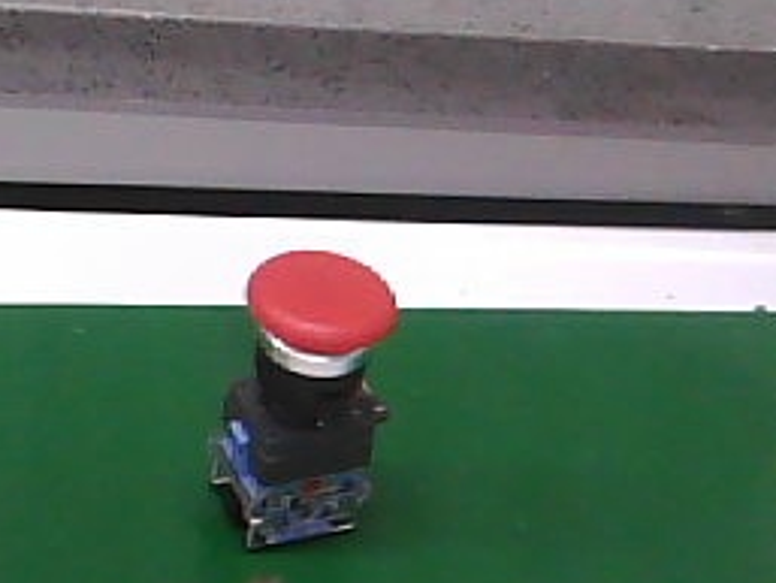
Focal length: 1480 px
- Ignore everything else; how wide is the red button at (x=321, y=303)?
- I'd put it at 4 centimetres.
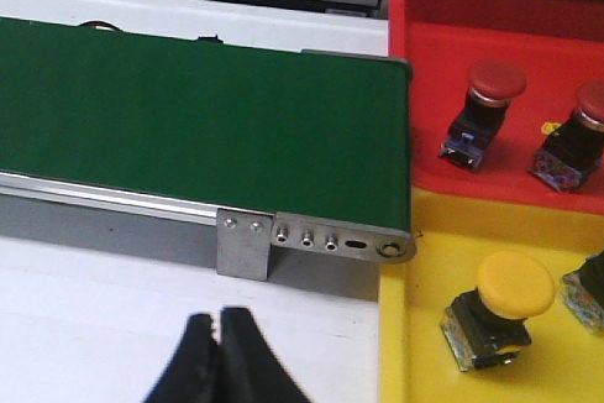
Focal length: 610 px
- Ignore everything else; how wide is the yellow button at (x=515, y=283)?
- I'd put it at 4 centimetres.
